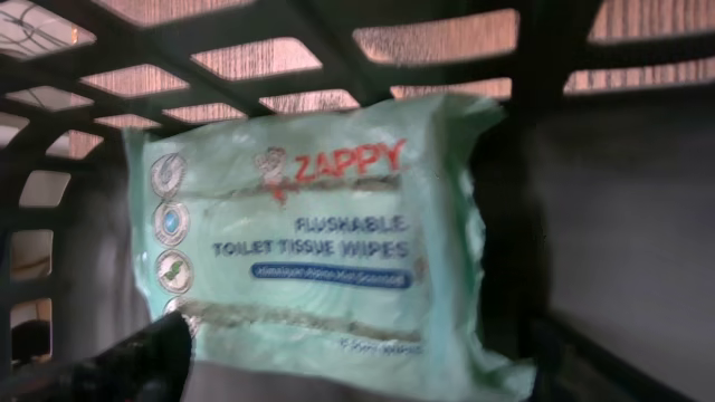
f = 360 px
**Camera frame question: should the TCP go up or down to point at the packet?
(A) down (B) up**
B

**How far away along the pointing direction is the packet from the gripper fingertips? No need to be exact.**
1 cm

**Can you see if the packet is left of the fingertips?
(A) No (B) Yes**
B

